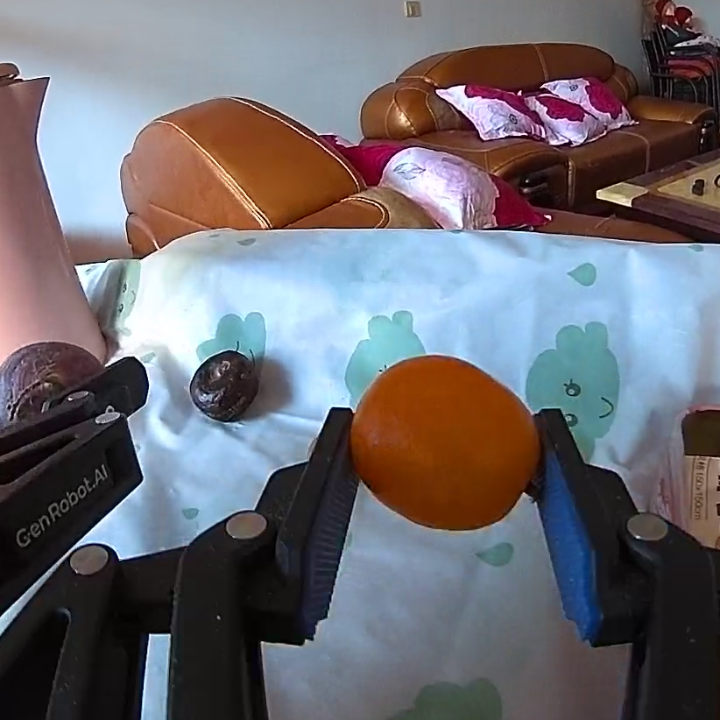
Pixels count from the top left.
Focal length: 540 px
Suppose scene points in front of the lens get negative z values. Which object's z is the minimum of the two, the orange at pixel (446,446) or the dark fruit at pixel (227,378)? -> the dark fruit
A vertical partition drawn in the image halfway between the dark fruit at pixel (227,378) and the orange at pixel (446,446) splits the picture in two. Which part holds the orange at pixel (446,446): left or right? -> right
